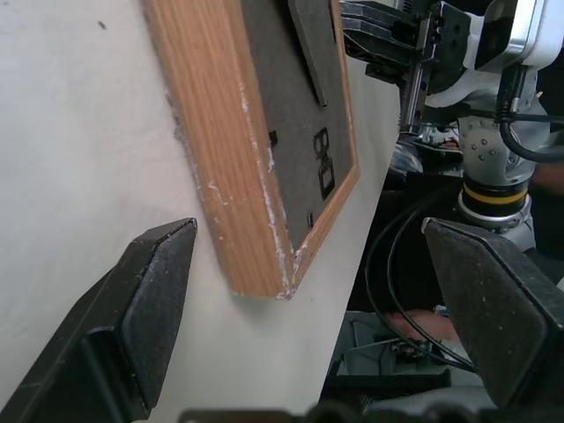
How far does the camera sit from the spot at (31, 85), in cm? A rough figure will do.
Depth: 7 cm.
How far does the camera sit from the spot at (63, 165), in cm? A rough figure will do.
Depth: 8 cm.
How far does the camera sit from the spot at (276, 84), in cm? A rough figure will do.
Depth: 12 cm.
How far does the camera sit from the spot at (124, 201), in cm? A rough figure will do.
Depth: 9 cm.
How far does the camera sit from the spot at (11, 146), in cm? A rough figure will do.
Depth: 7 cm.
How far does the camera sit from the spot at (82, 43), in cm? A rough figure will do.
Depth: 8 cm.
